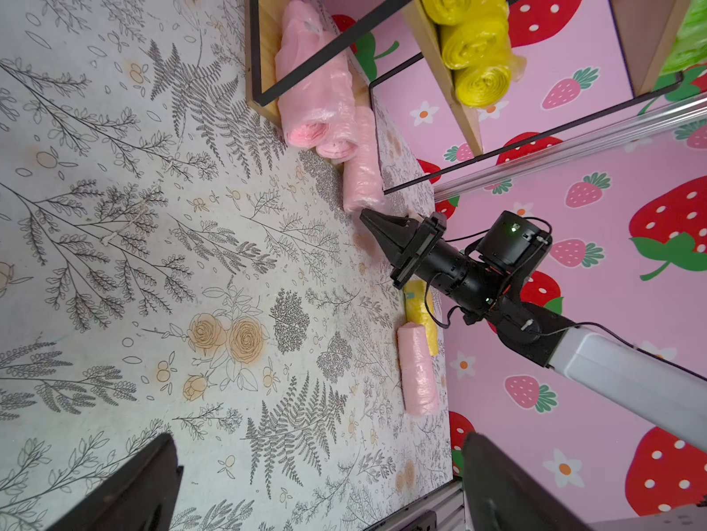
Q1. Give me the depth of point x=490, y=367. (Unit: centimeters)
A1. 72.9 centimeters, roughly.

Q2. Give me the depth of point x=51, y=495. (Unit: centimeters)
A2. 13.4 centimeters, roughly.

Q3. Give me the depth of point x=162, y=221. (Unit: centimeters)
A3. 20.7 centimeters, roughly.

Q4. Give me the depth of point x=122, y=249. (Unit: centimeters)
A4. 18.2 centimeters, roughly.

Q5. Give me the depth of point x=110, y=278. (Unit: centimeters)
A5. 17.3 centimeters, roughly.

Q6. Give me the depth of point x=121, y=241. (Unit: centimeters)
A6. 18.3 centimeters, roughly.

